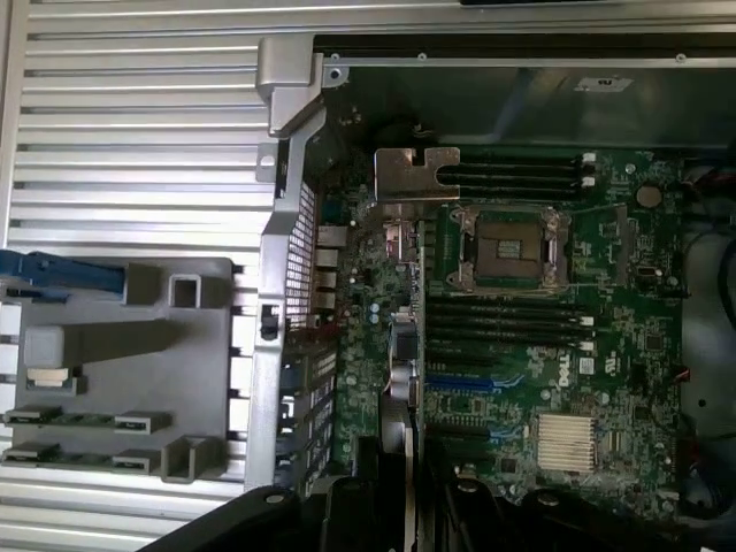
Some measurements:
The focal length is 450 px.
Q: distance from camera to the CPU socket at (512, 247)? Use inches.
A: That's 15 inches.
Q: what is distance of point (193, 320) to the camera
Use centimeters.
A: It's roughly 42 centimeters from the lens.
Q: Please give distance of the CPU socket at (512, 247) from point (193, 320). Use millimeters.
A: I get 295 millimeters.
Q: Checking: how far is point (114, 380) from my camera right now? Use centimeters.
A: 43 centimeters, roughly.
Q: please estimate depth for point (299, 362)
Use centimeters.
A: About 28 centimeters from the camera.
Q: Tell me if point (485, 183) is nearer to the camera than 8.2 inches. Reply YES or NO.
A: NO.
